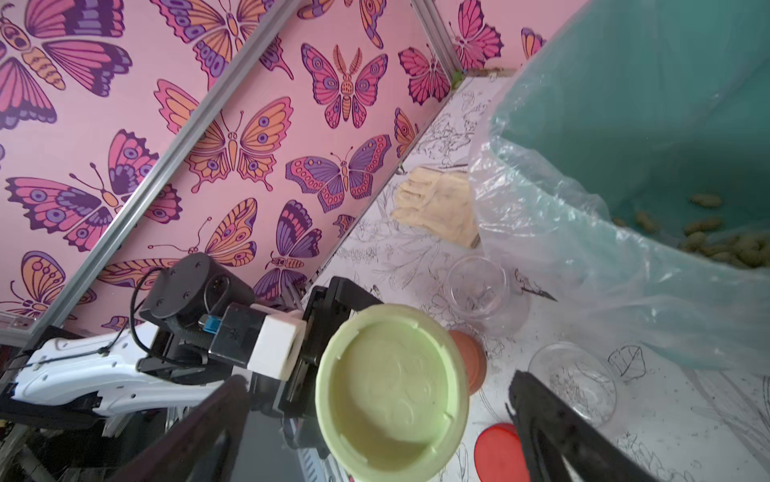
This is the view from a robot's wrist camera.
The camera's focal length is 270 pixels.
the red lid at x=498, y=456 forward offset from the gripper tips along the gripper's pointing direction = 108 mm.
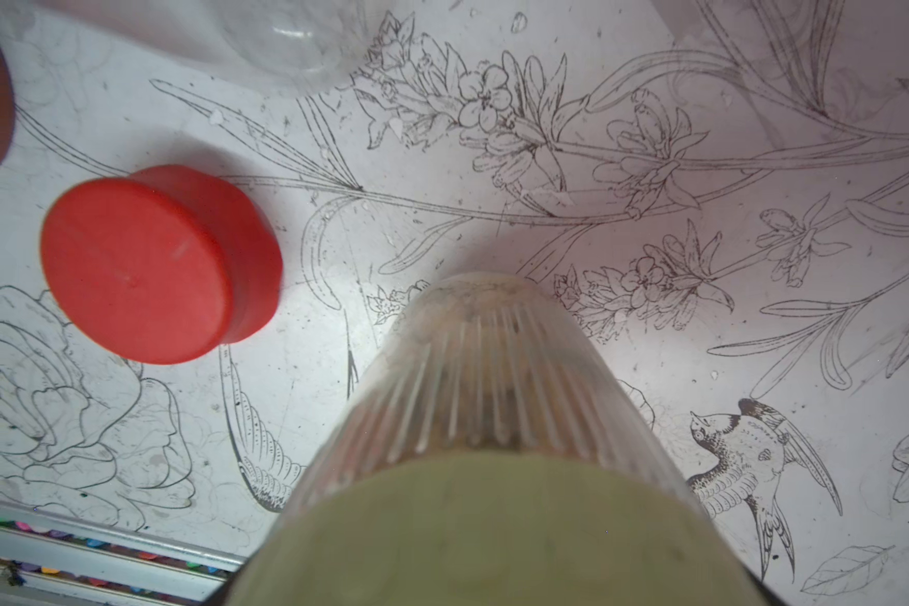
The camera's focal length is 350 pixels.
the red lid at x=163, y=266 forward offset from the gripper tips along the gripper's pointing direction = 52 mm.
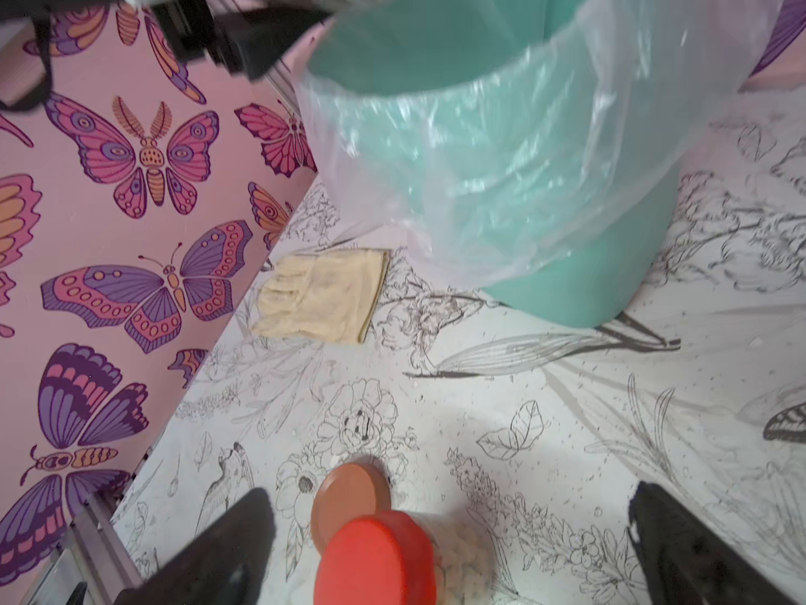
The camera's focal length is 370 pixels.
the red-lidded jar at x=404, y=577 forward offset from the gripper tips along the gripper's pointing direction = 53 mm.
